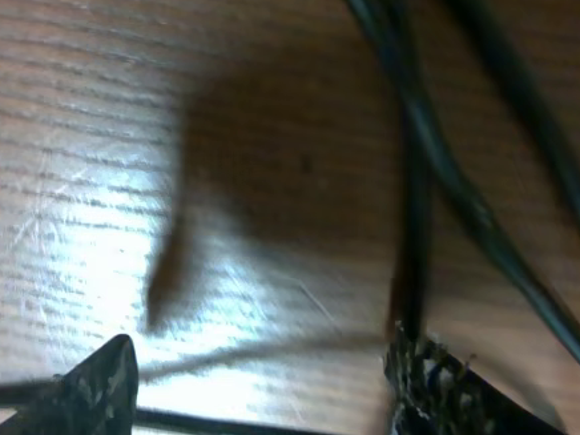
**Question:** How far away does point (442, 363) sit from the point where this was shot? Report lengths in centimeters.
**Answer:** 8.0 cm.

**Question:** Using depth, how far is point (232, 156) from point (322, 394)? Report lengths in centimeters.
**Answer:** 6.5 cm.

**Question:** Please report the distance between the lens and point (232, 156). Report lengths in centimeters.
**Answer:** 8.9 cm.

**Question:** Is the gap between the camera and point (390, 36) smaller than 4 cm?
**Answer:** No.

